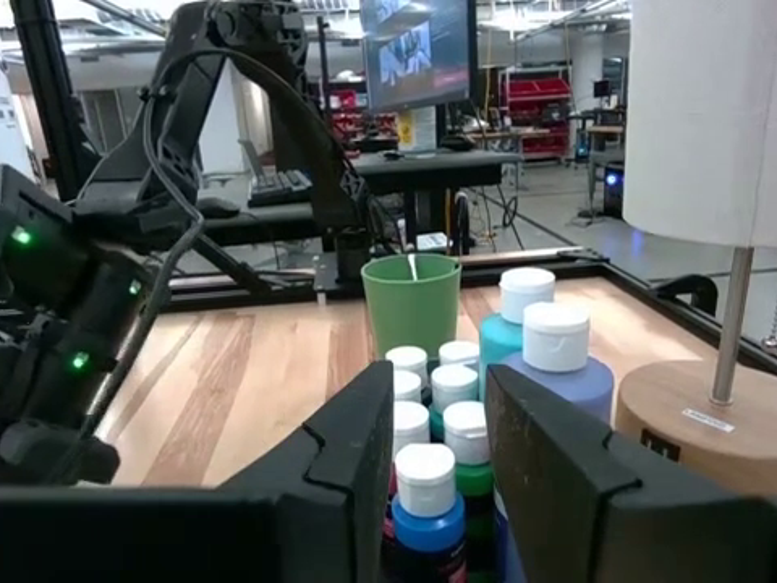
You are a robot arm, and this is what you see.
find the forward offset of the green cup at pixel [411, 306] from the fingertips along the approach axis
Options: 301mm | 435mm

301mm

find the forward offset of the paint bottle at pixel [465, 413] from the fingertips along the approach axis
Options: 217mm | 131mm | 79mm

131mm

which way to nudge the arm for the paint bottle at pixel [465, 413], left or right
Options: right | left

right

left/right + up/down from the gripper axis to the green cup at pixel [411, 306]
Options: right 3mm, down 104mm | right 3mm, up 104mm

right 3mm, down 104mm

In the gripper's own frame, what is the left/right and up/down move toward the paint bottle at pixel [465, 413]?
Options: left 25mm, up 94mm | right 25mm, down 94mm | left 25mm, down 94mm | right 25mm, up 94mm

right 25mm, down 94mm

